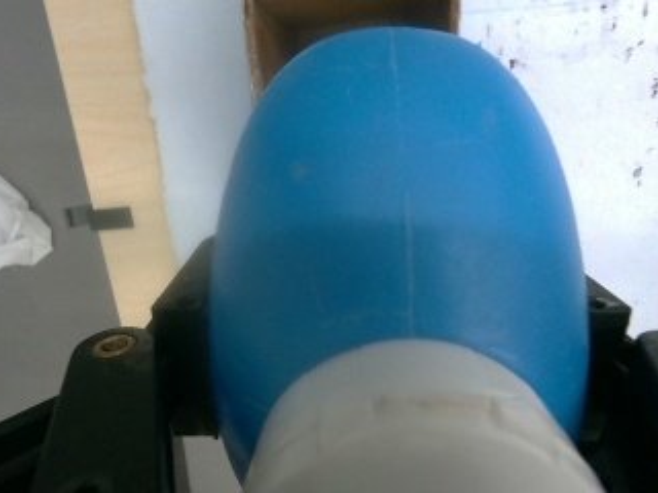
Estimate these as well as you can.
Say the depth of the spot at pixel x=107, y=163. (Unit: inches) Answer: 16.3 in.
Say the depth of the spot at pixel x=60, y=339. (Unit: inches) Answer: 48.0 in.
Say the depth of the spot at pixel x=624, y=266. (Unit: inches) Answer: 15.9 in.
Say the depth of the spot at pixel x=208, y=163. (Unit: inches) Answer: 15.7 in.
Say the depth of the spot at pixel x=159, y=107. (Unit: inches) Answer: 15.1 in.
